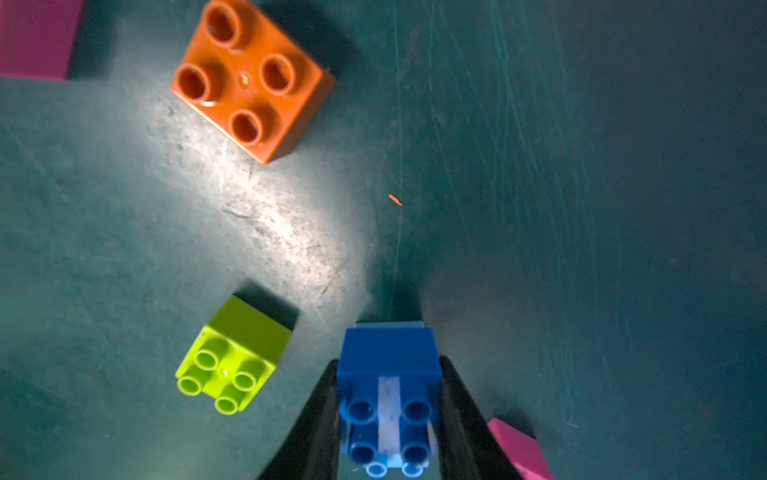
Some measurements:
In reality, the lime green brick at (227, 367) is 3.1 centimeters wide.
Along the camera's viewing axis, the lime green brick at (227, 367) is 10.8 centimeters out.
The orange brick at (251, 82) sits 7.4 centimeters from the camera.
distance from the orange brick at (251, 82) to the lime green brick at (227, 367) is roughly 9.9 centimeters
